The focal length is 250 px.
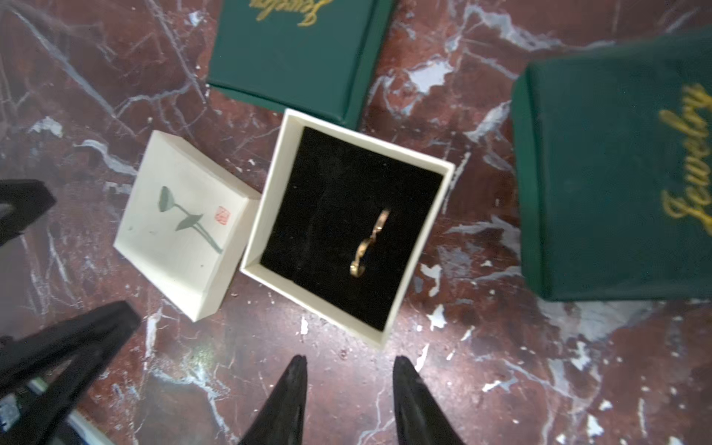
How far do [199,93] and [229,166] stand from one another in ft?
0.185

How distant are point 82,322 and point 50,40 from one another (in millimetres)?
303

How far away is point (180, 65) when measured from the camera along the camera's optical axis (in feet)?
0.615

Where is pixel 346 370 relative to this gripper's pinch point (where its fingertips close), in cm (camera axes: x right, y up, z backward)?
(-0.1, -3.5, -6.2)

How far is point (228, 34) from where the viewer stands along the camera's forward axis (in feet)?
0.432

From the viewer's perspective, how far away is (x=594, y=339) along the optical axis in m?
0.119

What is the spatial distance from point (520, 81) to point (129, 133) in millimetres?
271

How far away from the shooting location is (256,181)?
0.565 feet

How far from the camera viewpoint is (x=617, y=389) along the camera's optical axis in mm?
118

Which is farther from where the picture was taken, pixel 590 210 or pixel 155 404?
pixel 155 404

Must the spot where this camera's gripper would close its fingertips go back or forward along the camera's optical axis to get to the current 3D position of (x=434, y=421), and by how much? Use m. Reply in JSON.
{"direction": "back", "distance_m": 0.031}

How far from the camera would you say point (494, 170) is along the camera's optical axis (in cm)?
12.9

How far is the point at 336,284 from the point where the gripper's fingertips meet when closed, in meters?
0.046

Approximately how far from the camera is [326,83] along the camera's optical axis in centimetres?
11.7

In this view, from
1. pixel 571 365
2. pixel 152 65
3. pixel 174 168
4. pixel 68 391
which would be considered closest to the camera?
pixel 68 391

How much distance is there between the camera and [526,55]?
12.3 centimetres

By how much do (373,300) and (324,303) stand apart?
0.087ft

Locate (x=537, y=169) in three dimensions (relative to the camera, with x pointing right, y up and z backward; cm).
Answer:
(7.2, 1.9, -9.4)

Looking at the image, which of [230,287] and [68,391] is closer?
[68,391]

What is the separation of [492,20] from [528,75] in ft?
0.178

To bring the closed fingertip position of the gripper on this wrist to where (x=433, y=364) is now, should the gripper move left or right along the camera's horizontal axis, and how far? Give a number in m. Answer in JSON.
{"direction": "right", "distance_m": 0.048}

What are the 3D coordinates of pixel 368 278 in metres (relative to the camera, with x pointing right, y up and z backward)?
(0.011, -0.027, -0.131)

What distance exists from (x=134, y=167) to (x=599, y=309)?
1.042 ft

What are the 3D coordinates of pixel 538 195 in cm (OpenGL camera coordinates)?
(7.2, 1.0, -9.4)

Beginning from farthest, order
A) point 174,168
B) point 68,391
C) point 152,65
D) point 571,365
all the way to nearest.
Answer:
point 152,65 > point 174,168 > point 571,365 > point 68,391

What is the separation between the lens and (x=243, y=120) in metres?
0.173

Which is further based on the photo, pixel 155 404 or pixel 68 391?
pixel 155 404
